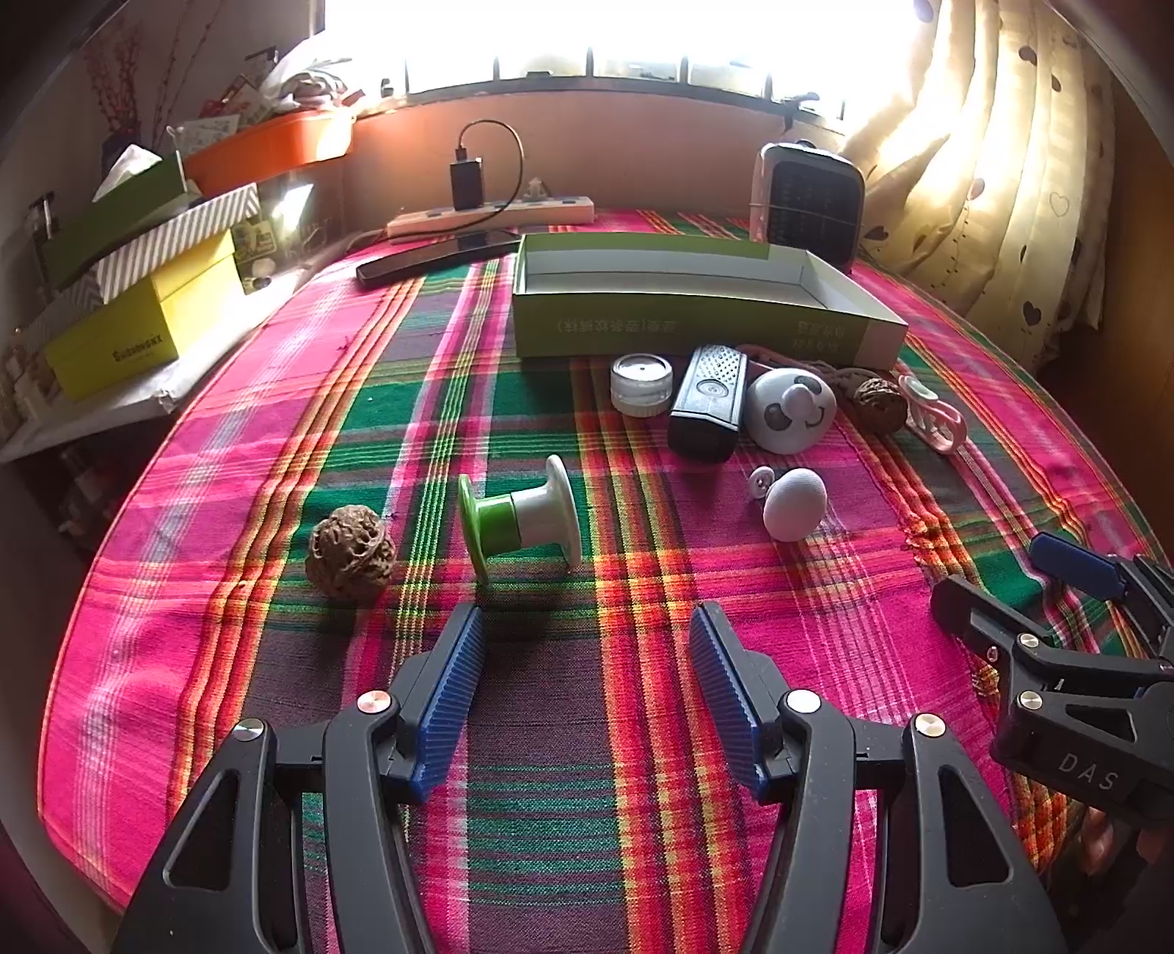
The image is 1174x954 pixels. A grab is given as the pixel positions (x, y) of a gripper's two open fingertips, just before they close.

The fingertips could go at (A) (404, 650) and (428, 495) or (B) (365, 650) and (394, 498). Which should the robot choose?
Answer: B

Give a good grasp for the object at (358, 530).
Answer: [[294, 612], [423, 532]]

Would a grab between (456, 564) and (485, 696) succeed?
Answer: No

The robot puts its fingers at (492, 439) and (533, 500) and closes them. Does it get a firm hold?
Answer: No

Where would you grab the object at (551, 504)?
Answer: [[401, 560], [649, 531]]

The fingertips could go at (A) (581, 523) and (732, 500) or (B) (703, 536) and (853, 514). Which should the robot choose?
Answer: B

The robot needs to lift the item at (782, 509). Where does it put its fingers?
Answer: [[710, 522], [850, 523]]

